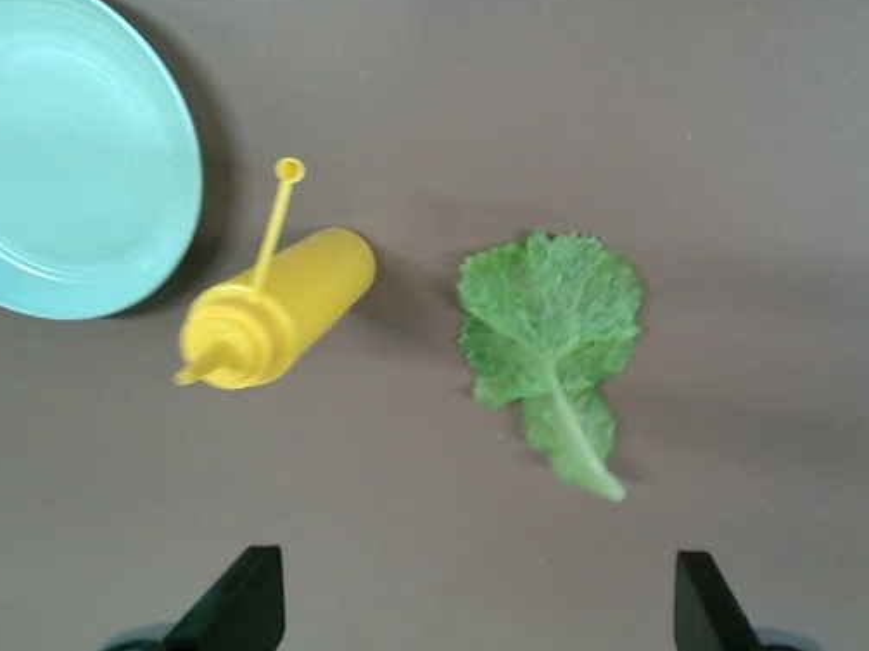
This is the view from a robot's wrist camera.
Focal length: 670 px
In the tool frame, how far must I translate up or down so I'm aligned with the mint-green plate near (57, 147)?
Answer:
Shift 0.137 m up.
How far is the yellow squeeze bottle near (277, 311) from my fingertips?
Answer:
I'd put it at 0.167 m.
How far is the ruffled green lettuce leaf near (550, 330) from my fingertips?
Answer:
I'd put it at 0.247 m.
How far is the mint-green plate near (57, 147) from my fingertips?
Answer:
I'd put it at 0.393 m.
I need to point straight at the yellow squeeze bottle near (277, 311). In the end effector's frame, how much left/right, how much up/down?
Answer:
You'd move 0.095 m left and 0.050 m up.
